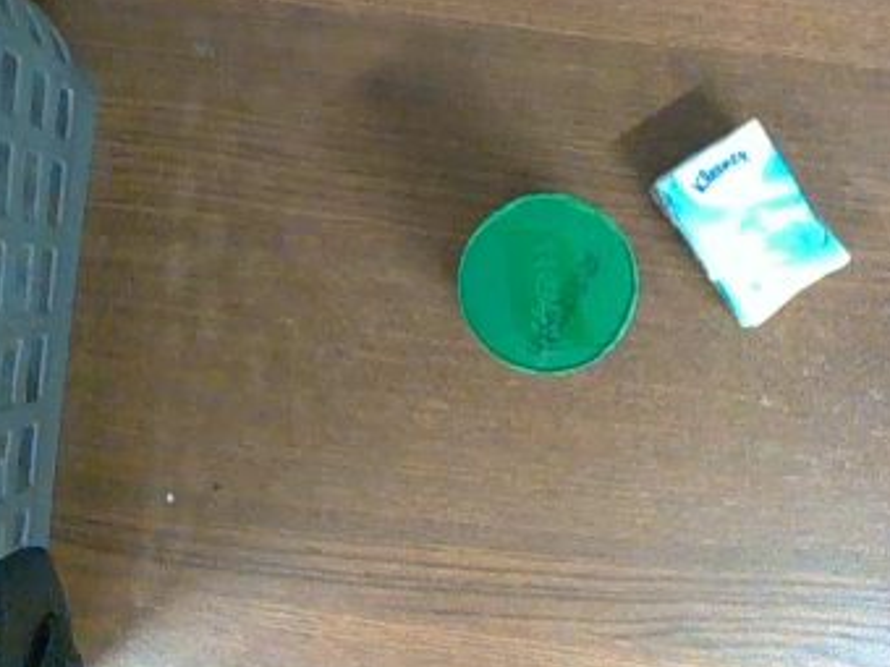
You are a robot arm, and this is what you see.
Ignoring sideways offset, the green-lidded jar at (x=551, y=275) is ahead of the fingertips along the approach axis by 8.3 inches.
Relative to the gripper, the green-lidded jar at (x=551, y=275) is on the right.
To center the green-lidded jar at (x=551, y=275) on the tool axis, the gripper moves 0.9 inches to the right and 2.4 inches down.
